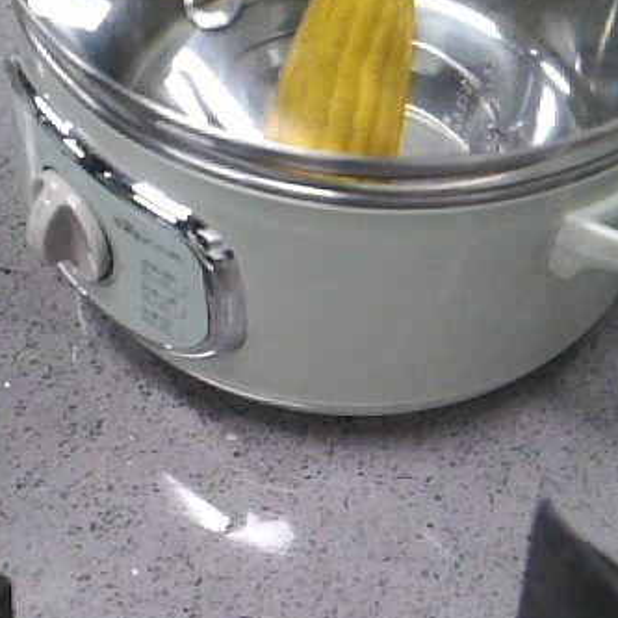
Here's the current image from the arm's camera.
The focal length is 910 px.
Camera-to-knob range? (in inches) A rough figure will do. Just the number.
Answer: 12
Work out whether the pot or the corn is the more distant one.
Answer: corn
I'd like to know the distance between the knob near column 65, row 231 and the corn near column 342, row 91. (in inches) A rough figure will do. Just the number.
Answer: 4
